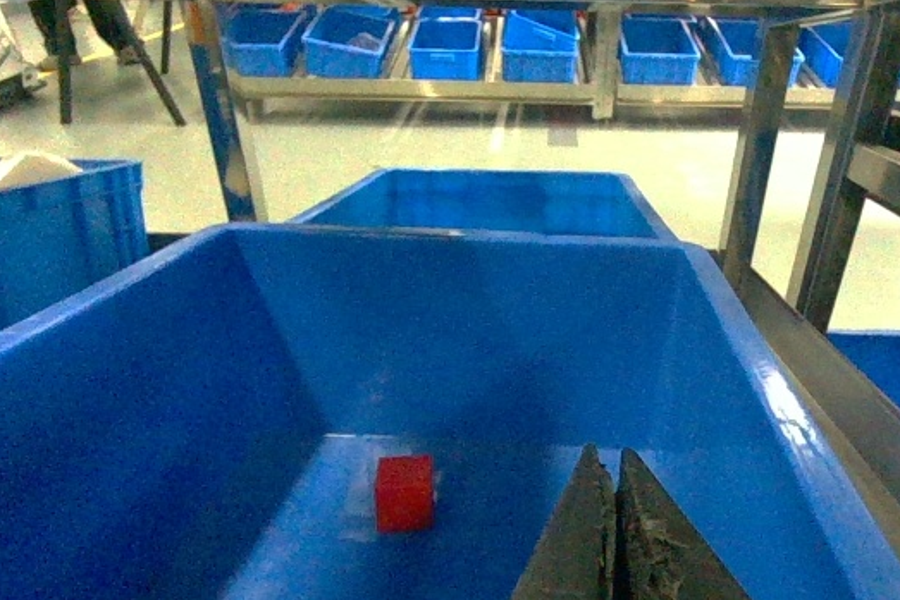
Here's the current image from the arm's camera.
Question: For the large deep blue crate @ (62,234) to end up at the red magnetic block @ (403,480), does it shift right or left?
[A] left
[B] right
Answer: [B] right

Question: Does the red magnetic block @ (403,480) measure more than 20 mm in width?
[A] Yes
[B] No
Answer: [A] Yes

Question: Moving the red magnetic block @ (403,480) so it sits at the large deep blue crate @ (62,234): farther from the camera, or closer to the camera?
[A] farther
[B] closer
Answer: [A] farther

Question: Going by the picture alone, is the red magnetic block @ (403,480) up or down from the large deep blue crate @ (62,234)? Select one.
[A] down
[B] up
Answer: [A] down

